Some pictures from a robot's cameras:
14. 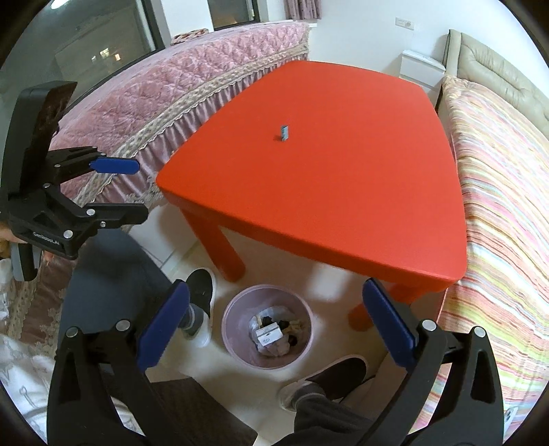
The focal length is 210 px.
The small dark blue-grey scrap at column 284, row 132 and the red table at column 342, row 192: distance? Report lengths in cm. 14.8 cm
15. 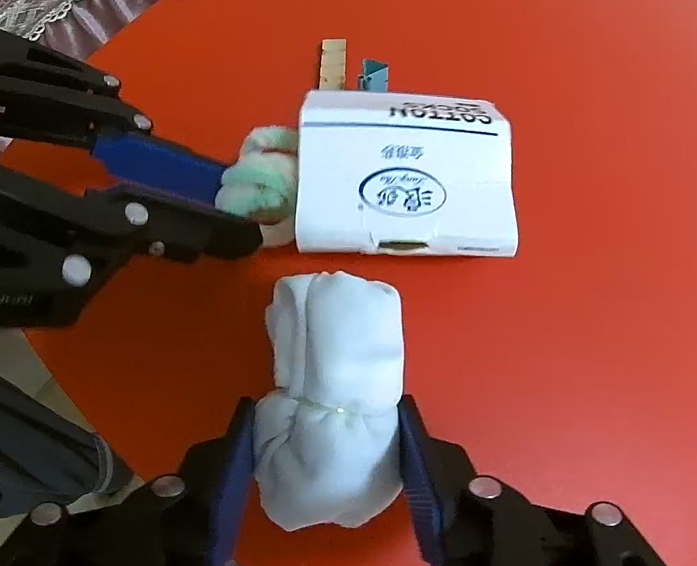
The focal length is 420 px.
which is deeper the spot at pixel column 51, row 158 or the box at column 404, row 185 The spot at pixel column 51, row 158
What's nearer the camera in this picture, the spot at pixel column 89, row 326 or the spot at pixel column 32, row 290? The spot at pixel column 32, row 290
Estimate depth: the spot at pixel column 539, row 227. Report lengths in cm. 15.3 cm
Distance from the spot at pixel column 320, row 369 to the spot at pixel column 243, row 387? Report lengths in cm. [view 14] 24.9 cm
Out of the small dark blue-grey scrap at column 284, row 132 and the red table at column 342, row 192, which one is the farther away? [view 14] The small dark blue-grey scrap
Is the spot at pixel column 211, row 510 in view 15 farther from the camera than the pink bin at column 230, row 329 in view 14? No
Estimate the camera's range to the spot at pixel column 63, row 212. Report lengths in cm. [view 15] 7.7 cm
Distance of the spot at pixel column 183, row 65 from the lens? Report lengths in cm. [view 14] 35.7 cm
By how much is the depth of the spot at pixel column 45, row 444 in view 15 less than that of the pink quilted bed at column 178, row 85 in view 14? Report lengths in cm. 8.7 cm
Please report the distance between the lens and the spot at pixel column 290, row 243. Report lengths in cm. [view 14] 26.1 cm
